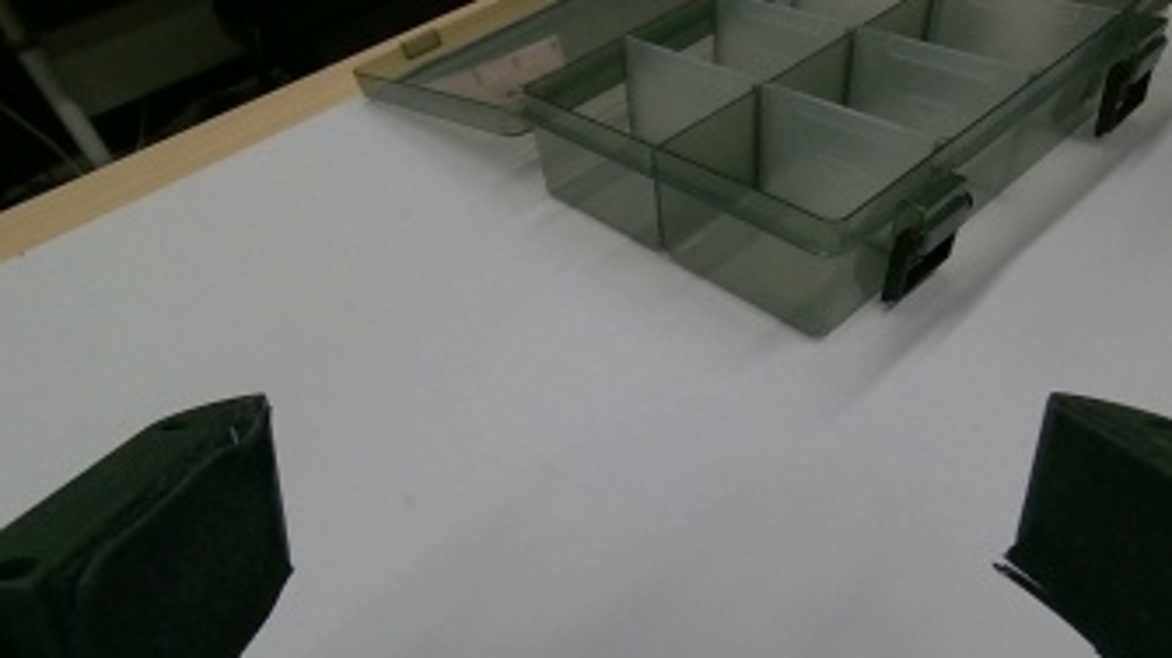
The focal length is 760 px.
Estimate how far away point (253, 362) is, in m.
0.244
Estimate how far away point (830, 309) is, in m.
0.212
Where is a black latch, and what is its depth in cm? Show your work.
Pixel: (928, 218)
Edges: (887, 303), (956, 177)
Size in pixels = √((956 − 887)² + (303 − 177)²) = 144 px
Physical size ≈ 3.7 cm
Depth = focal length × physical size / size in pixels = 760 × 3.7 / 144 = 19.5 cm
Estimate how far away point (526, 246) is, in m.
0.267
